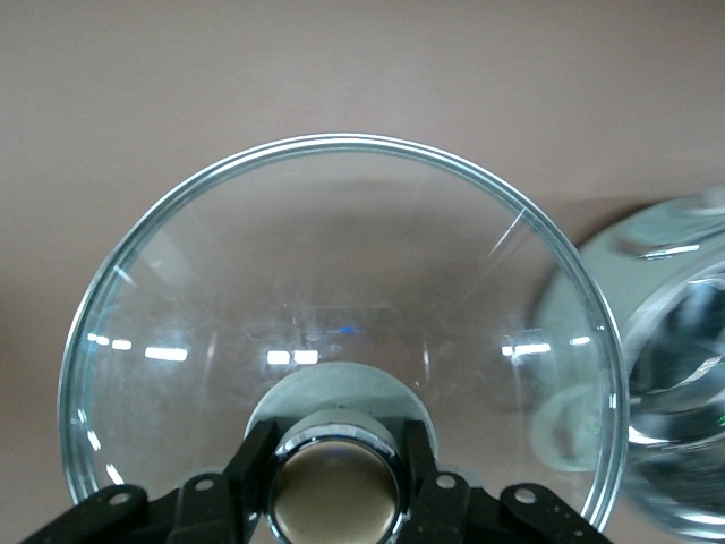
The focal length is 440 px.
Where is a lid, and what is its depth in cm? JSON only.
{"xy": [376, 252], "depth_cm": 36.7}
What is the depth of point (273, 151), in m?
0.186
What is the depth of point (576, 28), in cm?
35.4
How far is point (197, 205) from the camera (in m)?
0.206
